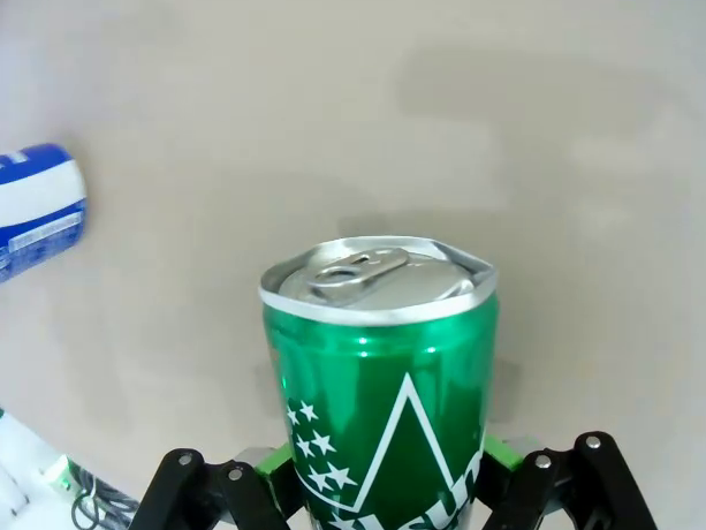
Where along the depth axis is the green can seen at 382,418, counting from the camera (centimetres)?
~7.7 cm

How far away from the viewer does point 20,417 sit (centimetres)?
~31.4 cm

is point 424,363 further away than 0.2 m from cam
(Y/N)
N

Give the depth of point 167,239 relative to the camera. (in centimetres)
~15.9 cm

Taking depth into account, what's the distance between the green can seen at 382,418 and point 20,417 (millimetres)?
~440 mm

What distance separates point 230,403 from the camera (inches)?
~7.2 in

